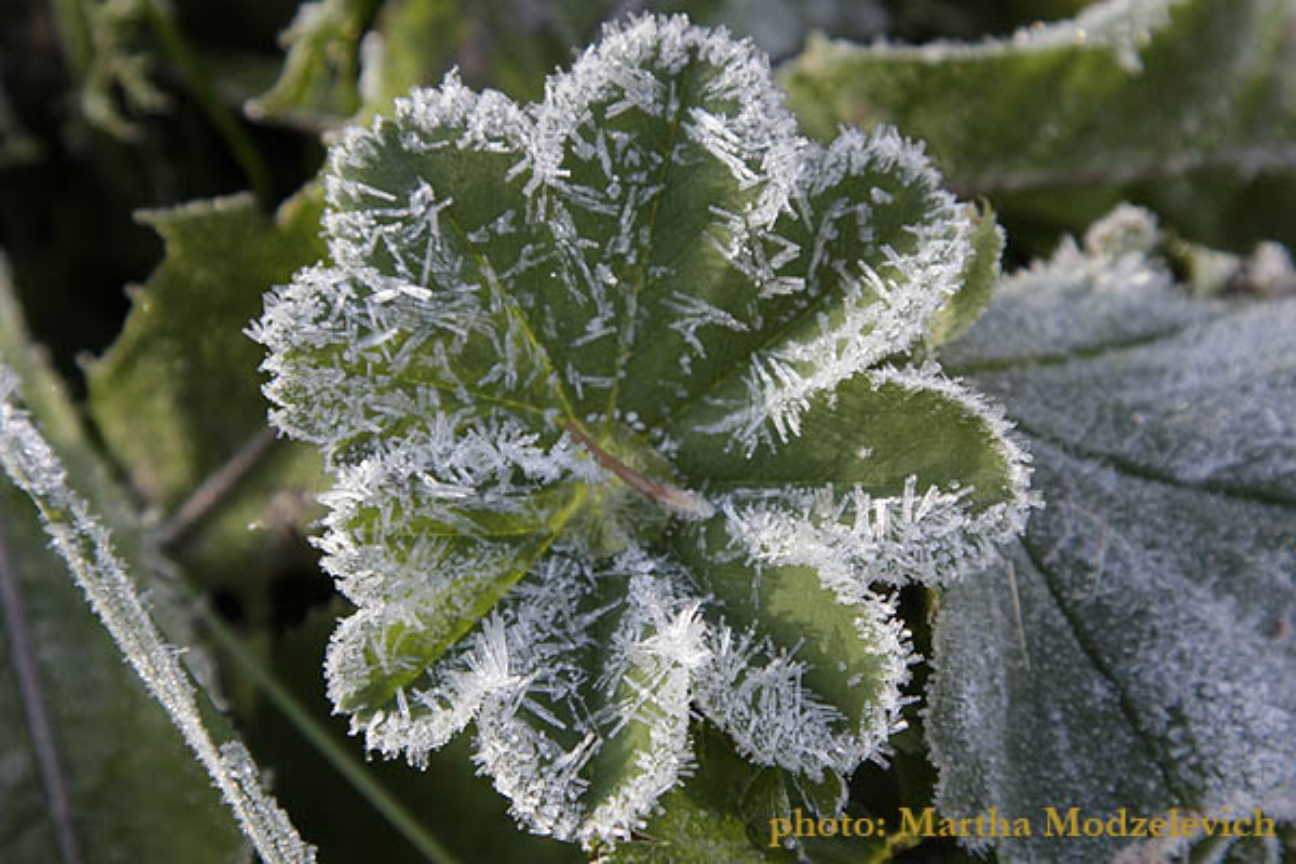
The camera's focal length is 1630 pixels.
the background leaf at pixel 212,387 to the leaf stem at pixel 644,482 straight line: 48 mm
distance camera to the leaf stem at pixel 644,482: 100 mm
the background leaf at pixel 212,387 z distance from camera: 133 mm
